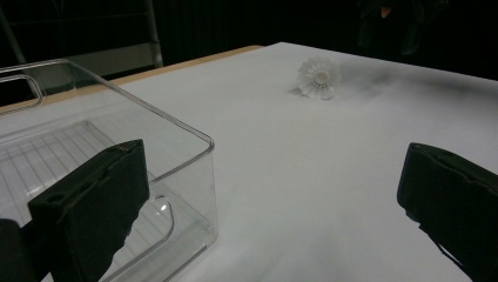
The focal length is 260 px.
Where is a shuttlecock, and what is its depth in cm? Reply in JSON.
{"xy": [318, 76], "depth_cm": 39.2}
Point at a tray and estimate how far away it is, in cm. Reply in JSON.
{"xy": [176, 126], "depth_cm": 15.6}
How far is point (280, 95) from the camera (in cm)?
39.5
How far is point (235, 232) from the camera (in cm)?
18.5
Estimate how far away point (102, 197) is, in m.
0.064
